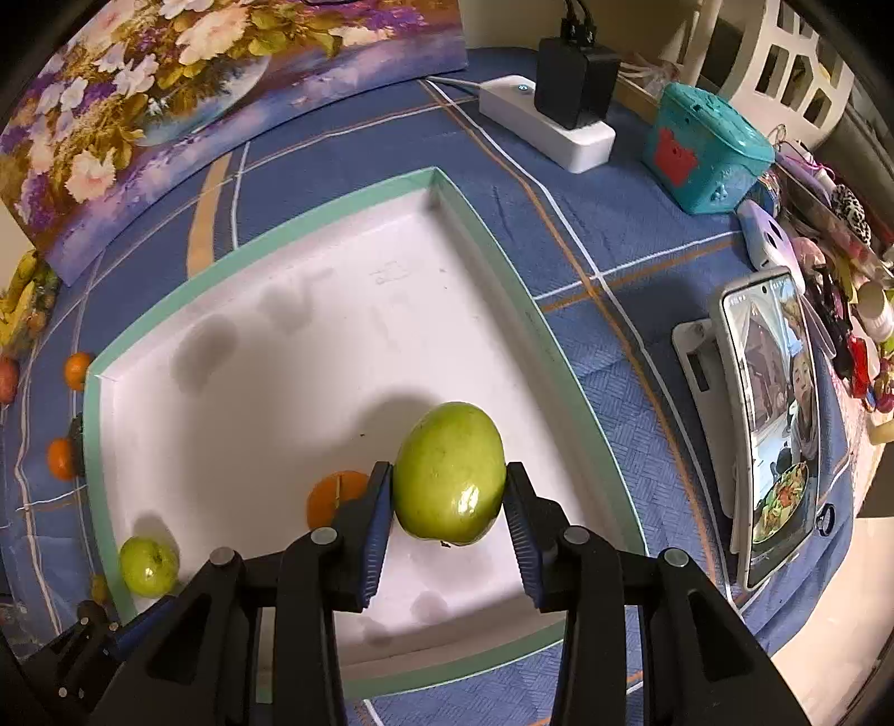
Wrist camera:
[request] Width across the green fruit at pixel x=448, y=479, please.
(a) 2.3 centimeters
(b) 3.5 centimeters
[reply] b
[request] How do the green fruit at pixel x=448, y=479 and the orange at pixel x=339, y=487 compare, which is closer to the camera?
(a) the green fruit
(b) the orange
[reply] a
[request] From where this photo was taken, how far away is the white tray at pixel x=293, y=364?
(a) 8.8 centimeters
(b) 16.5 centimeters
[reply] b
